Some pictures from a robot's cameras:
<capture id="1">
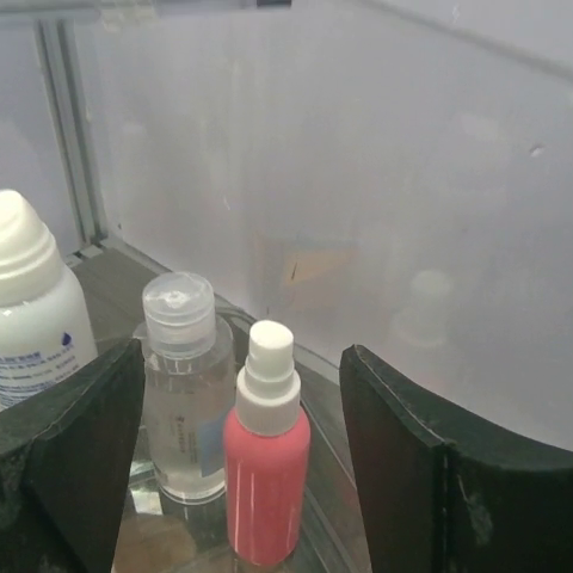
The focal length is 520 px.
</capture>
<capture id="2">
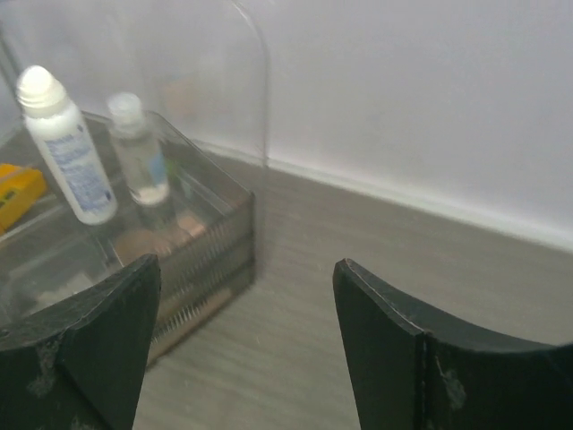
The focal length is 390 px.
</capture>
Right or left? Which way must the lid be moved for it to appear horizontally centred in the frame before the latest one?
Right.
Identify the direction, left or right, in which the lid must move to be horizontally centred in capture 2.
Right.
